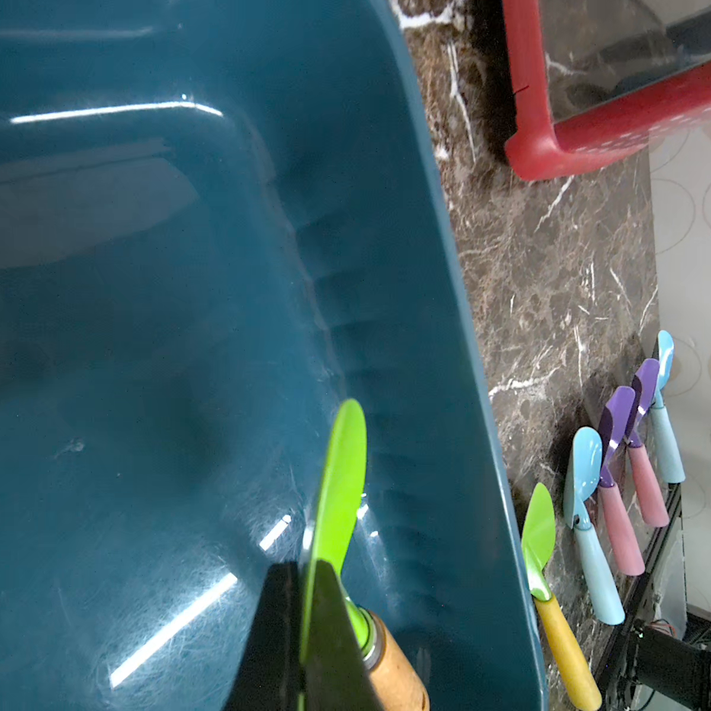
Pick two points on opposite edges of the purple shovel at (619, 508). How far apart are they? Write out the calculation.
Real span ≈ 20.0 cm
Opposite edges: (613, 394), (623, 573)
Span in the image = sqrt((623 - 613)^2 + (573 - 394)^2) = 179 px
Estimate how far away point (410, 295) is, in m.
0.152
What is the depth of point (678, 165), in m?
0.552
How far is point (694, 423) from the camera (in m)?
0.644
